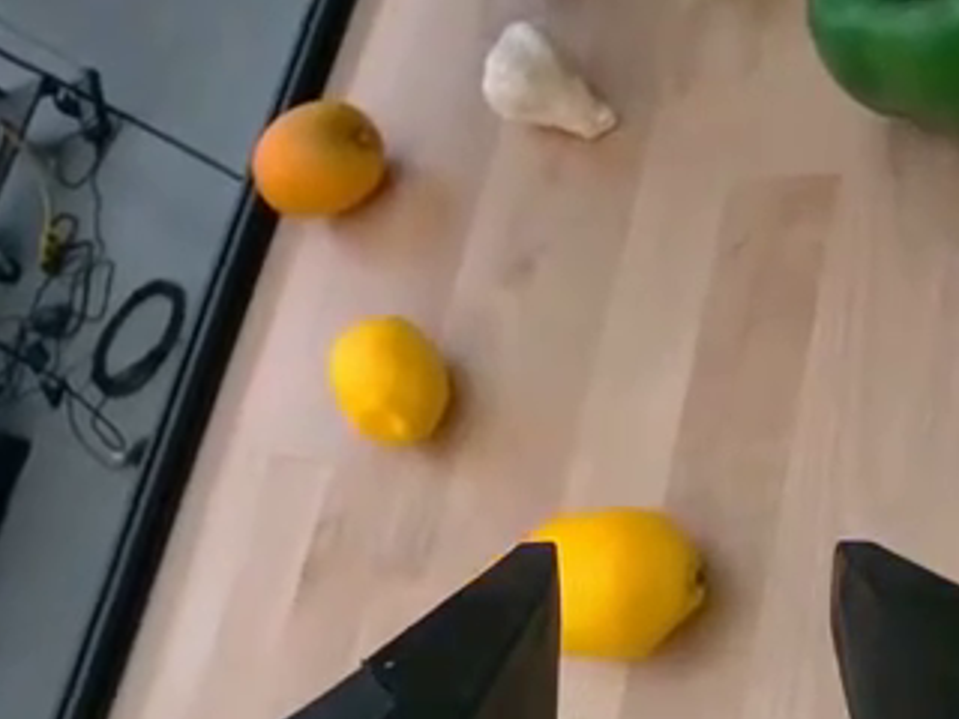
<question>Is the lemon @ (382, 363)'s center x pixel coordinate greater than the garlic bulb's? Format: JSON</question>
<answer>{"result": "no"}</answer>
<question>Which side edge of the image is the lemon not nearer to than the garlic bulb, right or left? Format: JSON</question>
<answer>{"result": "right"}</answer>
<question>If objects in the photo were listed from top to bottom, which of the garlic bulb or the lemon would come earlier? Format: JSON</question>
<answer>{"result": "the garlic bulb"}</answer>
